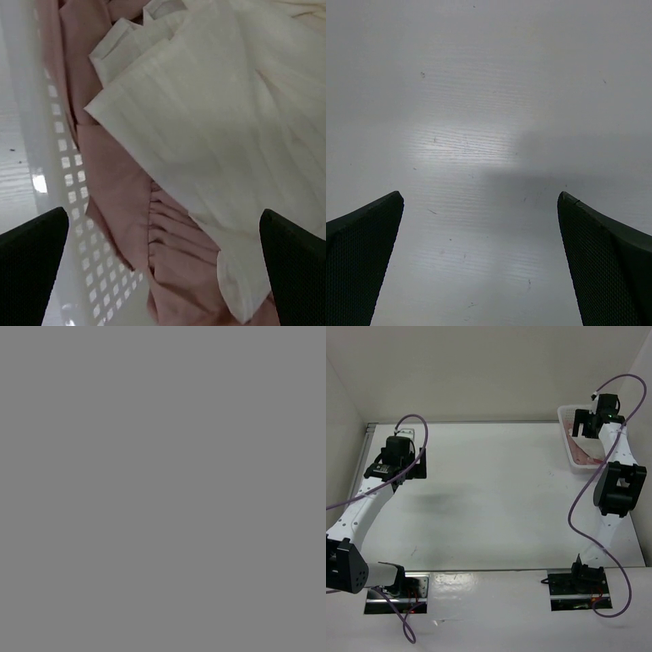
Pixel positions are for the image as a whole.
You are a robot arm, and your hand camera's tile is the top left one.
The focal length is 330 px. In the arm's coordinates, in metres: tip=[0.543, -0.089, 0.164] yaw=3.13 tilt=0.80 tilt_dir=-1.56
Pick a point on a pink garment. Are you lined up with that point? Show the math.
Pink garment: at (121, 202)
Going straight down, the gripper lands at: (169, 197)
Offset right in the image ~ -0.030 m
Offset up in the image ~ -0.003 m
Image right, in the arm's axes = (cos(yaw), sin(yaw)) = (cos(3.13), sin(3.13)) = (-1.000, 0.012)
Image up, in the arm's axes = (-sin(yaw), cos(yaw)) = (-0.012, -1.000)
Move = offset right * image right + offset up * image up = -0.030 * (-1.000, 0.012) + (-0.003) * (-0.012, -1.000) = (0.030, 0.003) m
Goal = tip + move = (0.543, -0.089) + (0.030, 0.003) = (0.573, -0.086) m
Distance to move = sqrt(0.030**2 + 0.003**2) = 0.030 m
Lined up (within 0.02 m)? 0.030 >= 0.02, so no
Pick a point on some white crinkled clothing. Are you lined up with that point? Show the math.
White crinkled clothing: at (261, 117)
Going straight down, the gripper lands at: (169, 197)
Offset right in the image ~ 0.054 m
Offset up in the image ~ 0.050 m
Image right, in the arm's axes = (cos(yaw), sin(yaw)) = (cos(3.13), sin(3.13)) = (-1.000, 0.012)
Image up, in the arm's axes = (-sin(yaw), cos(yaw)) = (-0.012, -1.000)
Move = offset right * image right + offset up * image up = 0.054 * (-1.000, 0.012) + 0.050 * (-0.012, -1.000) = (-0.055, -0.049) m
Goal = tip + move = (0.543, -0.089) + (-0.055, -0.049) = (0.488, -0.138) m
Distance to move = sqrt((-0.055)**2 + (-0.049)**2) = 0.074 m
Lined up (within 0.02 m)? 0.074 >= 0.02, so no
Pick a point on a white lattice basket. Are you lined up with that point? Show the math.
White lattice basket: at (59, 167)
Going straight down, the gripper lands at: (169, 197)
Offset right in the image ~ -0.060 m
Offset up in the image ~ 0.019 m
Image right, in the arm's axes = (cos(yaw), sin(yaw)) = (cos(3.13), sin(3.13)) = (-1.000, 0.012)
Image up, in the arm's axes = (-sin(yaw), cos(yaw)) = (-0.012, -1.000)
Move = offset right * image right + offset up * image up = -0.060 * (-1.000, 0.012) + 0.019 * (-0.012, -1.000) = (0.060, -0.020) m
Goal = tip + move = (0.543, -0.089) + (0.060, -0.020) = (0.603, -0.109) m
Distance to move = sqrt(0.060**2 + (-0.020)**2) = 0.063 m
Lined up (within 0.02 m)? 0.063 >= 0.02, so no
